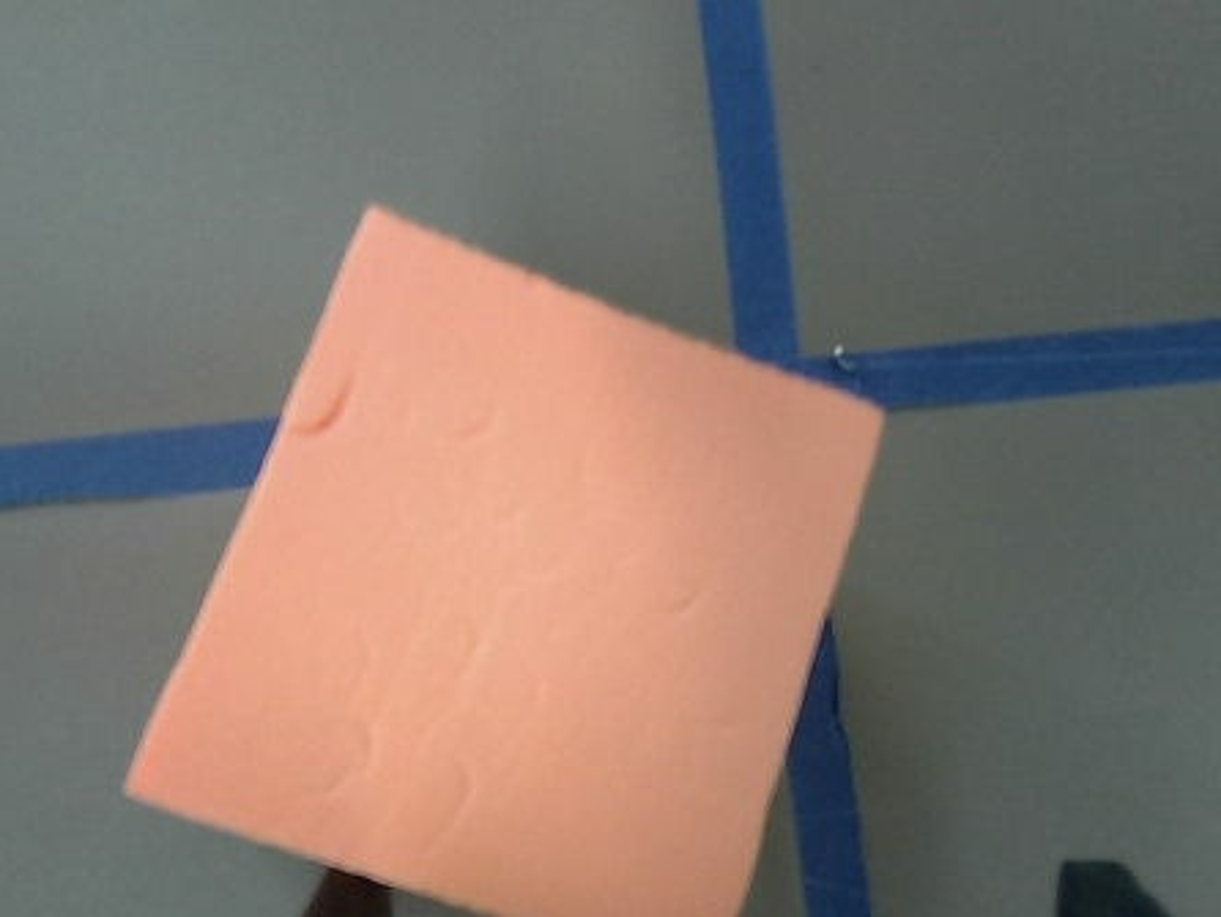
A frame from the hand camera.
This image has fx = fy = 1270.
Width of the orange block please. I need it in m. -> Close to 0.062 meters.
